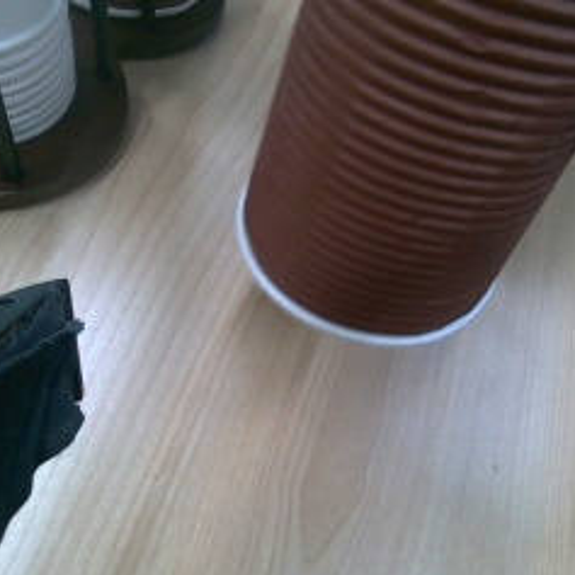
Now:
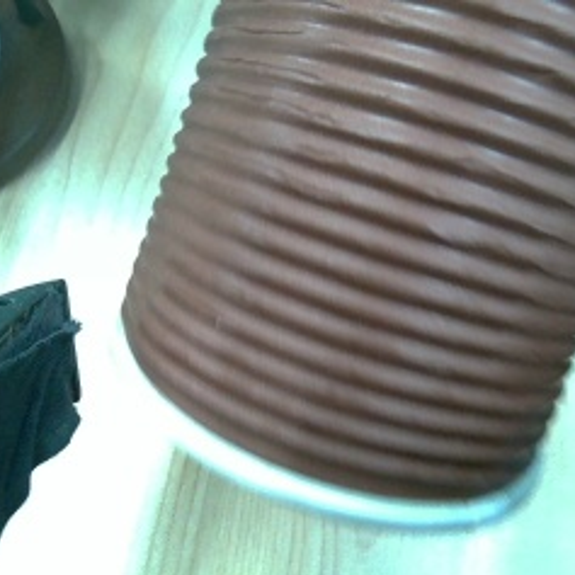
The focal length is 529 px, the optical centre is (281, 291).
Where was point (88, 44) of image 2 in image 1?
[143, 104]
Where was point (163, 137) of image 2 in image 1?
[193, 187]
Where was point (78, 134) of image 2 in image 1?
[122, 172]
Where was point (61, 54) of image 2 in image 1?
[123, 107]
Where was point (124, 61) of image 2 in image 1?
[171, 123]
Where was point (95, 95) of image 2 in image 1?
[142, 145]
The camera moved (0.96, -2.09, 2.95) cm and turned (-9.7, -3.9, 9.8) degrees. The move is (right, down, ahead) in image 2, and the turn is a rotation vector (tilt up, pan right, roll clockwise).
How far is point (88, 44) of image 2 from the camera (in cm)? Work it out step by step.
In image 1: (143, 104)
Lens distortion: small
Without the rotation = (143, 104) rotated by (9.7, 3.9, -9.8) degrees = (133, 26)
Disparity in x = 133 - 88 = 45 px
Pixels from centre = 133 - 281 = -148 px
Depth = (focal length · move right - pixels from centre · move ahead) / disparity = (529 · 0.96 - (-148) · 2.95) / 45 = (507.84 - (-436.6)) / 45 = 944.44 / 45 = 21.0 cm
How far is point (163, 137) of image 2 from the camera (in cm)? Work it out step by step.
In image 1: (193, 187)
Lens distortion: small
Without the rotation = (193, 187) rotated by (9.7, 3.9, -9.8) degrees = (202, 106)
Disparity in x = 202 - 163 = 39 px
Pixels from centre = 202 - 281 = -79 px
Depth = (focal length · move right - pixels from centre · move ahead) / disparity = (529 · 0.96 - (-79) · 2.95) / 39 = (507.84 - (-233.05)) / 39 = 740.89 / 39 = 19.0 cm
